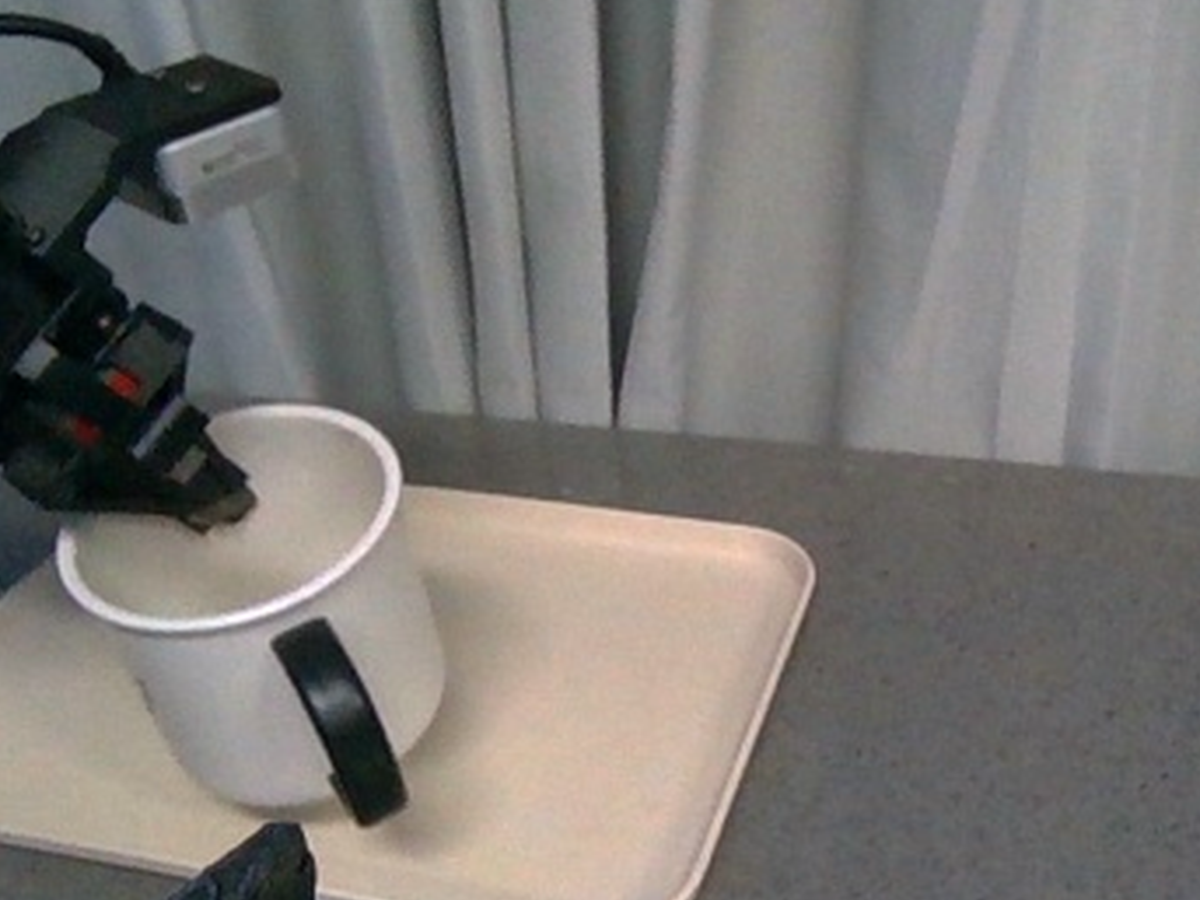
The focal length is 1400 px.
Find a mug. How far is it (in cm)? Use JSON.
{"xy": [281, 646], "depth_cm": 38.5}
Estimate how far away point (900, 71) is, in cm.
55.6
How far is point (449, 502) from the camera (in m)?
0.617
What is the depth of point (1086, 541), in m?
0.601
